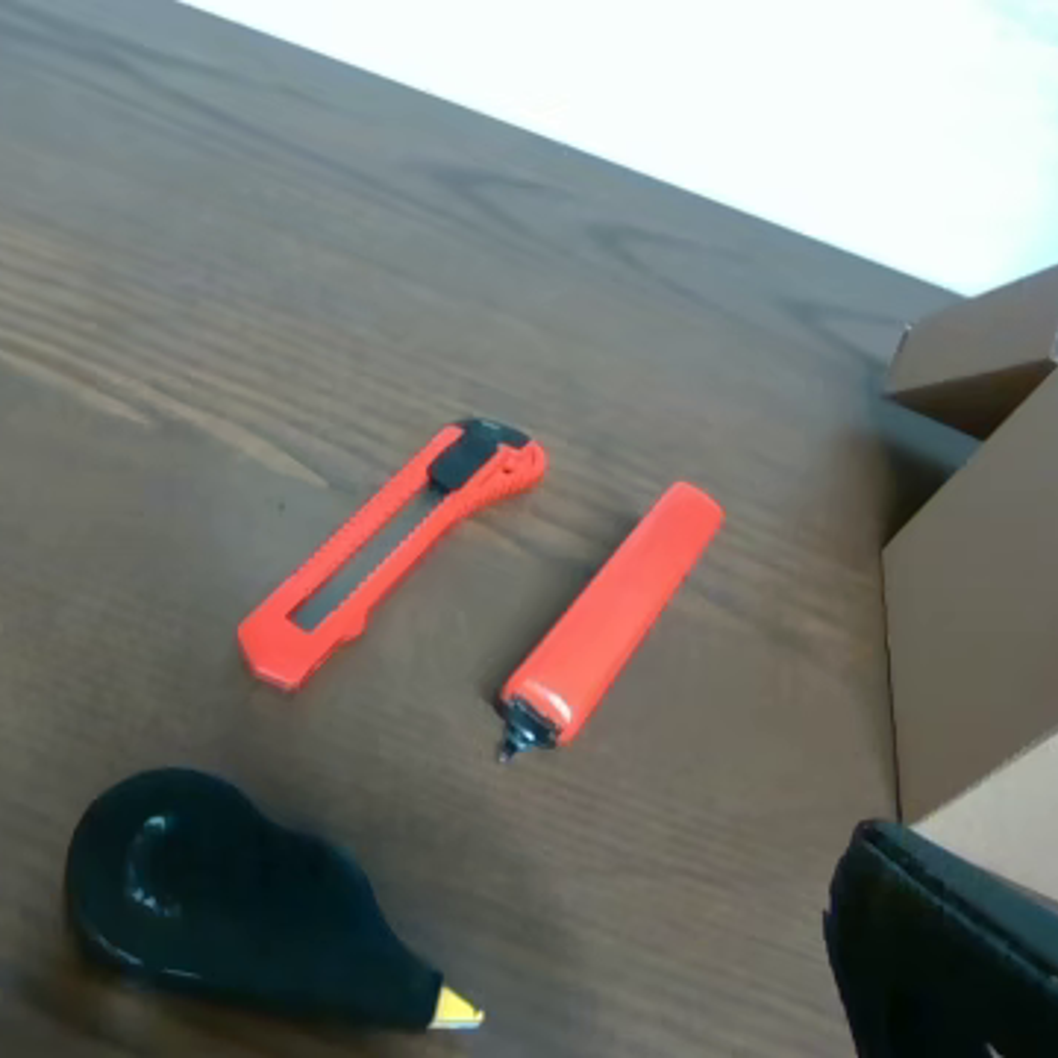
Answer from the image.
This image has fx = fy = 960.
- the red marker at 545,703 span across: 22 mm
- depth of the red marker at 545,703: 252 mm
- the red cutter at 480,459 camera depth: 326 mm
